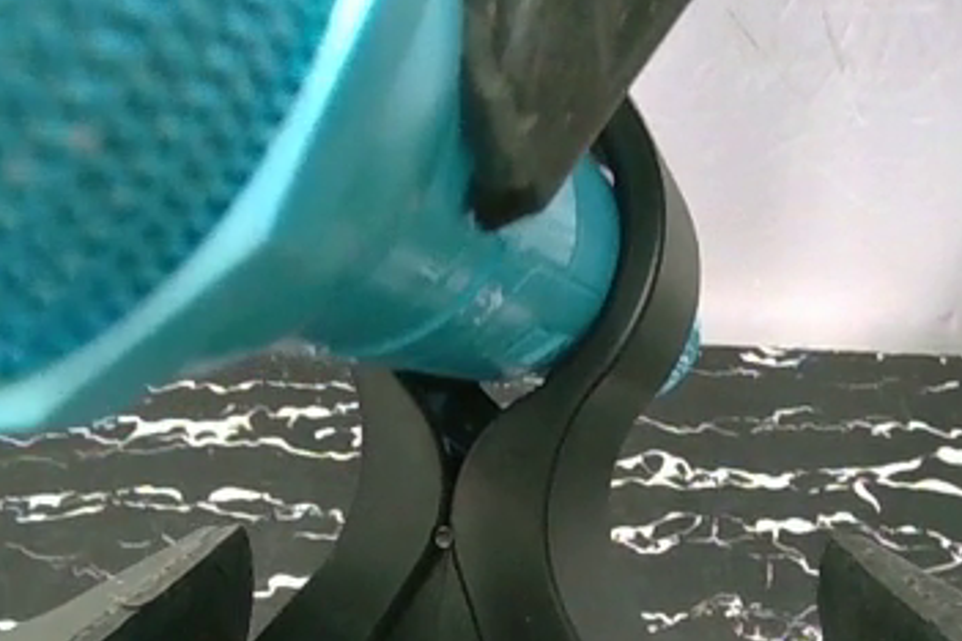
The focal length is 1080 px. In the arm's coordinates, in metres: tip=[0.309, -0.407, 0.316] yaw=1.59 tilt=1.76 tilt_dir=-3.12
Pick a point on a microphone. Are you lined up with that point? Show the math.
Microphone: at (204, 80)
Spot straight below the gripper: (533, 556)
Error right in the picture ≈ -0.013 m
Error up in the picture ≈ -0.057 m, after correcting for the viewing angle (in raw pixels, the point is above the landing spot)
Picture right, in the arm's axes = (cos(yaw), sin(yaw)) = (cos(1.59), sin(1.59)) = (-0.019, 1.000)
Picture up, in the arm's axes = (-sin(yaw), cos(yaw)) = (-1.000, -0.019)
Move = error right × picture right + error up × picture up = -0.013 × (-0.019, 1.000) + (-0.057) × (-1.000, -0.019) = (0.057, -0.012) m
Goal = tip + move = (0.309, -0.407) + (0.057, -0.012) = (0.366, -0.419) m
Distance to move = √(0.057² + (-0.012)²) = 0.058 m
Lined up (within 0.02 m)? 0.058 ≥ 0.02, so no
